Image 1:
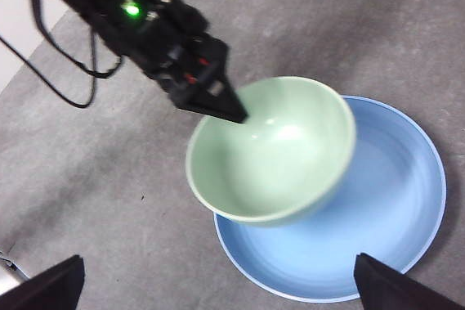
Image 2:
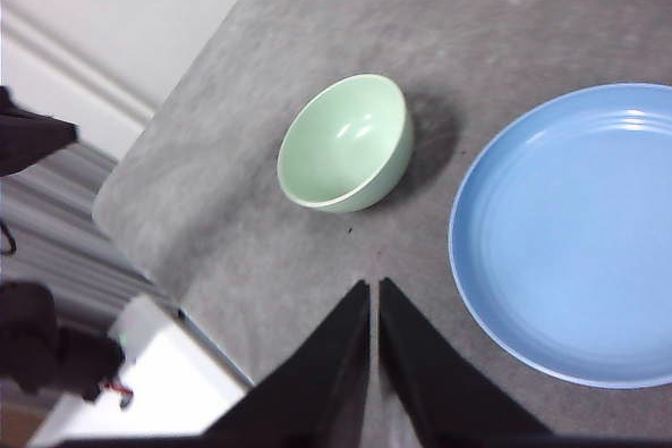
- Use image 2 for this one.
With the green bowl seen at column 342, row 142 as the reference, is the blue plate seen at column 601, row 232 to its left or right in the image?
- right
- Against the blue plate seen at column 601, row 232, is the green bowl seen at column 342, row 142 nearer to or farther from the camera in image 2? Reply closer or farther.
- farther
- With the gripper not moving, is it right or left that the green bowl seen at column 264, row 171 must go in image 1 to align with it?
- left
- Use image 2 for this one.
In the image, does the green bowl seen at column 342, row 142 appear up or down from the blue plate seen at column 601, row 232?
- up
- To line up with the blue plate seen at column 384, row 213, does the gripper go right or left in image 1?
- right
